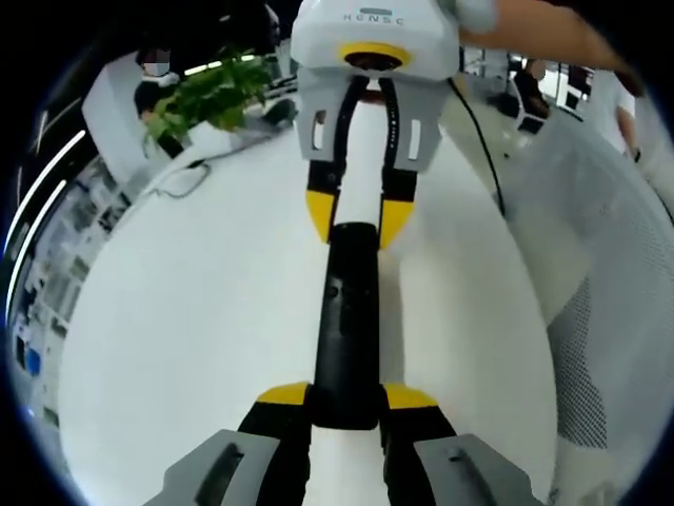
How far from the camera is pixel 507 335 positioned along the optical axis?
0.469 feet

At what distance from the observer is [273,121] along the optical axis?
0.513m

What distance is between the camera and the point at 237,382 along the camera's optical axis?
15.6 centimetres

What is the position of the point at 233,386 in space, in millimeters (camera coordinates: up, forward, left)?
(-97, 154, 98)

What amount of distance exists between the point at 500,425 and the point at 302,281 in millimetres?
209

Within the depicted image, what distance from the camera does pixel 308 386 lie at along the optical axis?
0.099 m

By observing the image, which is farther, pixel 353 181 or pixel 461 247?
pixel 353 181

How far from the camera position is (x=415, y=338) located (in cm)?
15.8

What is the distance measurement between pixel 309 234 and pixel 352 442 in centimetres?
20.2

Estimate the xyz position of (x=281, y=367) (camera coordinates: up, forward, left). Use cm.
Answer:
(-7.5, 16.1, 5.3)

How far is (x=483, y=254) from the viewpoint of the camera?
0.190 metres

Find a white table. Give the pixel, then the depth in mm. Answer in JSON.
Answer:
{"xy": [190, 316], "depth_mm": 201}

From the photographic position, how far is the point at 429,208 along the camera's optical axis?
236mm

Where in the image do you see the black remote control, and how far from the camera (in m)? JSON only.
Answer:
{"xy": [345, 322], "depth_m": 0.126}

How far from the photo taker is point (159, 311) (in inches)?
8.40

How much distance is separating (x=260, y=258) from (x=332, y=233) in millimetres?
109

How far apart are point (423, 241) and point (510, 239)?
0.102m

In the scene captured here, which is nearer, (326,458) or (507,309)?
(326,458)

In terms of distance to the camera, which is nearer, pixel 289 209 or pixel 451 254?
pixel 451 254
